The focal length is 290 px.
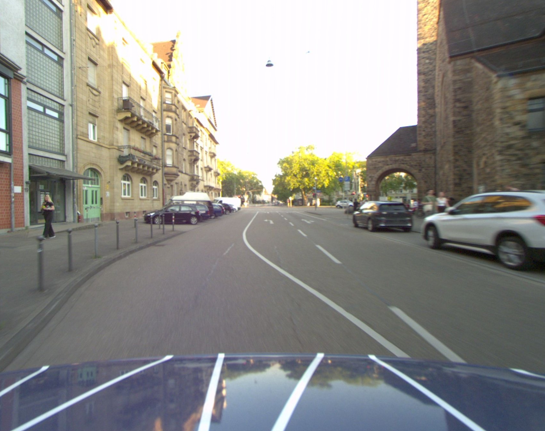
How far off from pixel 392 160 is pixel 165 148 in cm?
2681

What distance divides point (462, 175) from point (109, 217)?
23.9 meters

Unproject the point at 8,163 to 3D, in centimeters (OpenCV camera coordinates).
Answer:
(-1134, -221, 1069)

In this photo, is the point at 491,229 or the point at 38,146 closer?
the point at 491,229

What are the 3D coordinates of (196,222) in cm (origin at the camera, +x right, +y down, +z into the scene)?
(-566, 47, 2059)

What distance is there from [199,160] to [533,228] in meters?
42.7

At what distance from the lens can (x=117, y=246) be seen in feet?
28.8

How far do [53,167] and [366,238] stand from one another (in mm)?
16333

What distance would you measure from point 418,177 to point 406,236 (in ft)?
86.3

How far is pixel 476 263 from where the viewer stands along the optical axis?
7997 millimetres

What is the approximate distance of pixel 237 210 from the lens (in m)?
48.9

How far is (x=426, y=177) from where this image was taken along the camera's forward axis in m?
36.8

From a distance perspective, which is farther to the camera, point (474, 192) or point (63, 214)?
point (474, 192)

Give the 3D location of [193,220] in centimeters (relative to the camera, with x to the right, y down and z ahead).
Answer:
(-589, 32, 2045)

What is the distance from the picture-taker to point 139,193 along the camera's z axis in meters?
23.6

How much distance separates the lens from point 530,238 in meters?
6.43

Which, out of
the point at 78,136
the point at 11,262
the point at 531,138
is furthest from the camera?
the point at 78,136

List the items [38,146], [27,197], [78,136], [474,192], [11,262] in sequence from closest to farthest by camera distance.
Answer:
[11,262] < [27,197] < [38,146] < [78,136] < [474,192]

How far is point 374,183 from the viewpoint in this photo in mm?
38850

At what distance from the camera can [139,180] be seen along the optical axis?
23808mm

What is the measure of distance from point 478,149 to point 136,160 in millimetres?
22643

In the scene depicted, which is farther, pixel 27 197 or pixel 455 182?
pixel 455 182

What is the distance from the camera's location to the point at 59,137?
1487 centimetres
